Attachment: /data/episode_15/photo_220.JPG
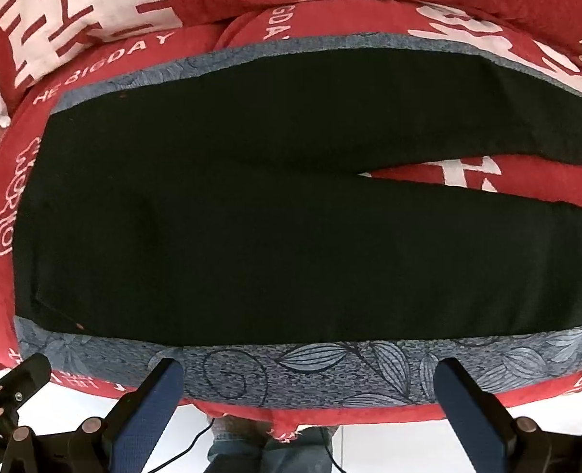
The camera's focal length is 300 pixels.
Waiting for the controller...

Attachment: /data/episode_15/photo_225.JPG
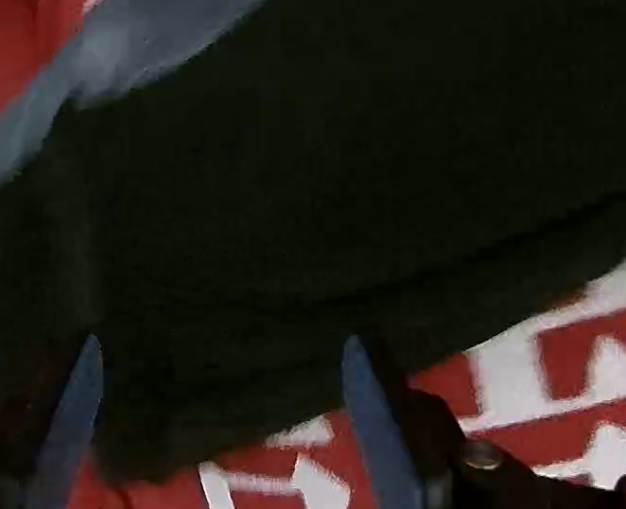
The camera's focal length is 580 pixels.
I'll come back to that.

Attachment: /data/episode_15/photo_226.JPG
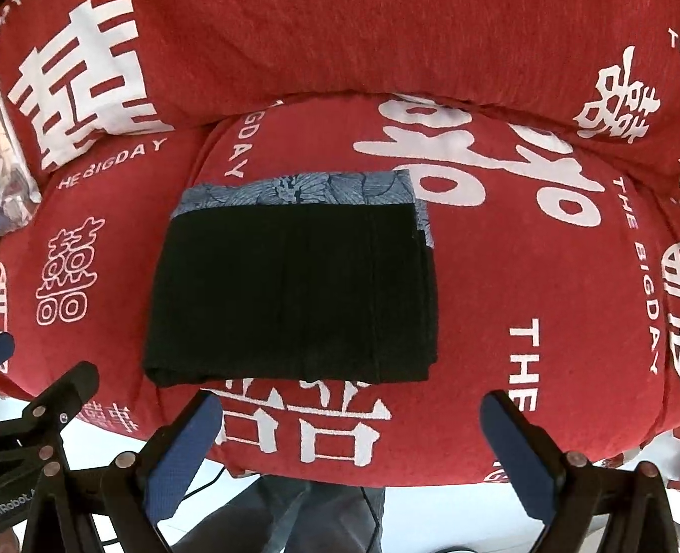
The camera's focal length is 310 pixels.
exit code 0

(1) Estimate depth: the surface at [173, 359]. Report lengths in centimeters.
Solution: 25.4 cm
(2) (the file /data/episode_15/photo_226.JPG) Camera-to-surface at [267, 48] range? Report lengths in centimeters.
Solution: 31.3 cm
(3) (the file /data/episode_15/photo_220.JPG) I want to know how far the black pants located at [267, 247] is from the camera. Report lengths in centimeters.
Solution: 20.5 cm
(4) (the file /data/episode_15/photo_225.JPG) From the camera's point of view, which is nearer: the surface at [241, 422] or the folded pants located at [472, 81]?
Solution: the folded pants located at [472, 81]
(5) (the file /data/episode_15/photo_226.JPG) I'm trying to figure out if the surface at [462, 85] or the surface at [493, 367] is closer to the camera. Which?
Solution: the surface at [493, 367]
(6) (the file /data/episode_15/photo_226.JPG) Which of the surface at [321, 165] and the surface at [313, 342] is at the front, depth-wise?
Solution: the surface at [313, 342]
